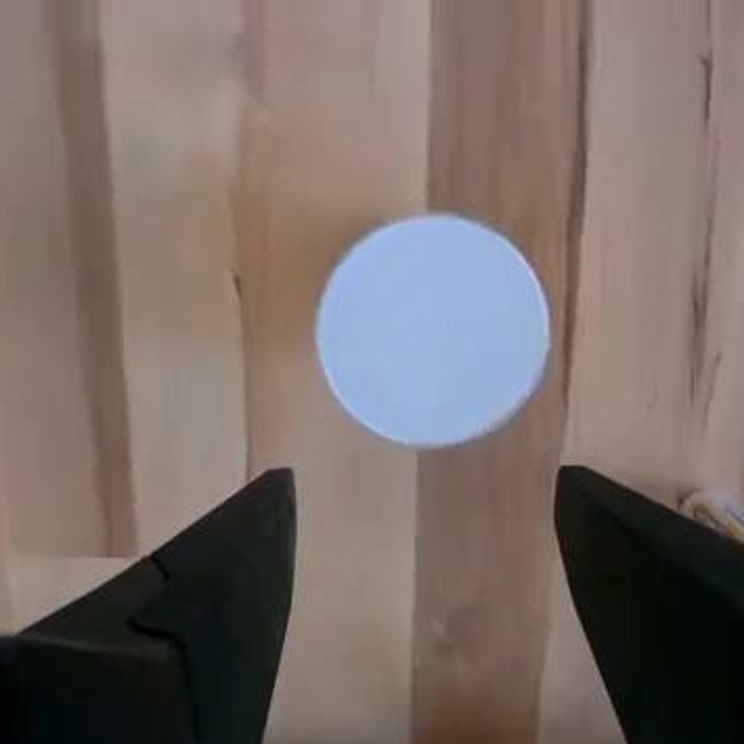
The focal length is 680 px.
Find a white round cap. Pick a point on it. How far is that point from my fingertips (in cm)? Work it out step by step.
Where the fingertips would meet: pixel (437, 496), depth ~ 10.9 cm
White round cap: pixel (434, 332), depth ~ 12.9 cm
Ahead = object depth - fingertip depth = 12.9 - 10.9 = 2.0 cm
Right of the fingertips ~ 0.2 cm
Down from the fingertips ~ -2.8 cm
Distance = sqrt(ahead**2 + right**2 + down**2) = sqrt(2.0**2 + 0.2**2 + (-2.8)**2) = 3.4 cm
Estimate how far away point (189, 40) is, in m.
0.18
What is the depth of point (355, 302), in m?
0.13
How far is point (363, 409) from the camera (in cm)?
13.1
